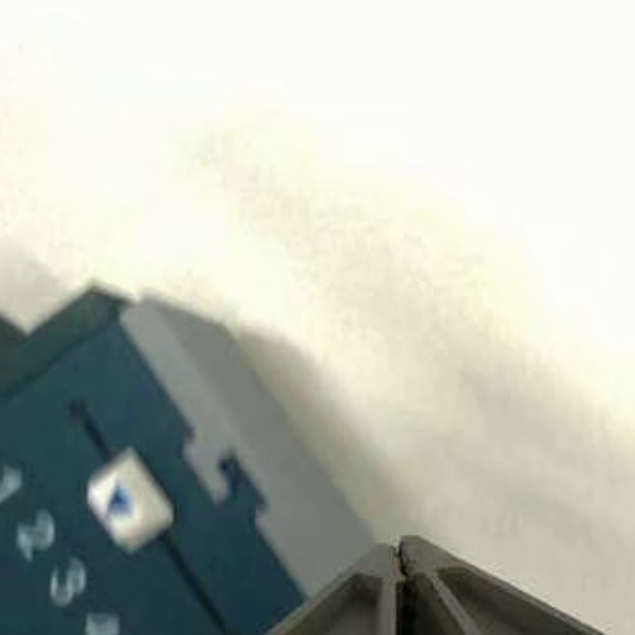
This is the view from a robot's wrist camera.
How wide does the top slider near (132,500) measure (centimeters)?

1.7 cm.

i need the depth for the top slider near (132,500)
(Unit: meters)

0.197 m.

